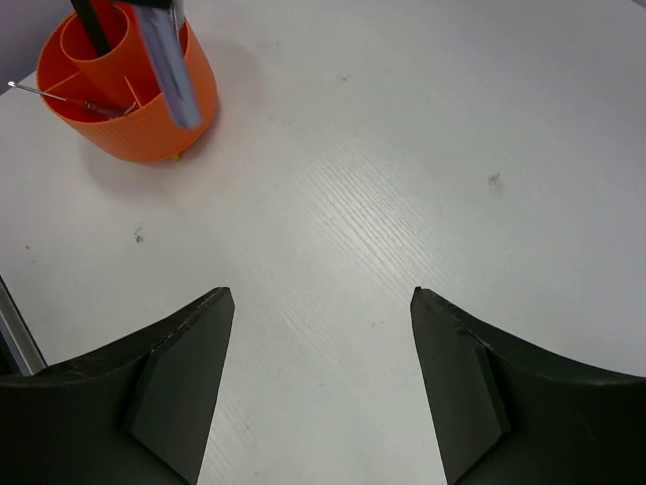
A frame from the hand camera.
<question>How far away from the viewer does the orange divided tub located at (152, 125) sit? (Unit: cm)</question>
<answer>around 35.4 cm</answer>
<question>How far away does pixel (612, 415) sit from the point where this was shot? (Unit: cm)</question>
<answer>around 4.6 cm</answer>
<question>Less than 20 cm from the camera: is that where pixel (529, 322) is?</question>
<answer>no</answer>
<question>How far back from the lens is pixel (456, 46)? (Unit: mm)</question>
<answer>around 425 mm</answer>
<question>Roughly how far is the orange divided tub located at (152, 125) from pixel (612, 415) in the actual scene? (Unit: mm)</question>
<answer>around 378 mm</answer>
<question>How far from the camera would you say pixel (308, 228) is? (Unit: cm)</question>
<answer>around 38.3 cm</answer>
